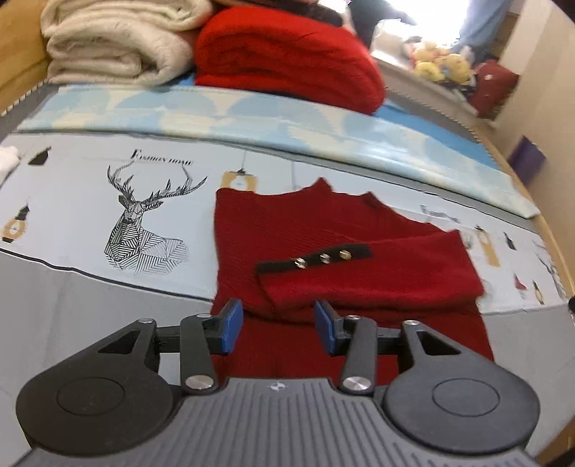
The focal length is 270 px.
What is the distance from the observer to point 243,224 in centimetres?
36.4

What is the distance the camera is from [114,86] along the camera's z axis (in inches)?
22.41

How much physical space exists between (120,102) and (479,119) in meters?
1.68

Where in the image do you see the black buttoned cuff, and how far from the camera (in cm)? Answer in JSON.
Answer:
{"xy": [316, 259], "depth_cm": 35.5}

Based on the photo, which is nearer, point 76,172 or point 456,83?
point 76,172

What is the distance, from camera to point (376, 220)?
46.2cm

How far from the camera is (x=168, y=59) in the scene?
54.0 cm

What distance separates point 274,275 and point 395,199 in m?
0.36

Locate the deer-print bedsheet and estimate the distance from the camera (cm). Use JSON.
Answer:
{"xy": [90, 201], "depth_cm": 35.1}

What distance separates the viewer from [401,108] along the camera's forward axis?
3.052 feet

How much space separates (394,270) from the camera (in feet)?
1.27

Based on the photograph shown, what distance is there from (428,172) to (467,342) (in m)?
0.46

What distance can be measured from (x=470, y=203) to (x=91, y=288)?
0.88m

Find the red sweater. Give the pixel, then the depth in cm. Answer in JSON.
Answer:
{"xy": [323, 234], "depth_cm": 40.3}

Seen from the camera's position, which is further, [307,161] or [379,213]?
[307,161]

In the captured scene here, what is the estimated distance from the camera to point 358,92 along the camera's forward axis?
2.219 ft

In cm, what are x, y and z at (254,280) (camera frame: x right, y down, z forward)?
(-3.4, 4.9, 31.7)

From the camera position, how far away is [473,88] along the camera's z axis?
3.485ft

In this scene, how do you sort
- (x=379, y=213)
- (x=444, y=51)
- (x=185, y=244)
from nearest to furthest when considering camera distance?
(x=185, y=244), (x=379, y=213), (x=444, y=51)

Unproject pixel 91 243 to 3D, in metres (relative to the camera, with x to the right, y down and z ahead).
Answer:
(-0.272, 0.007, 0.313)
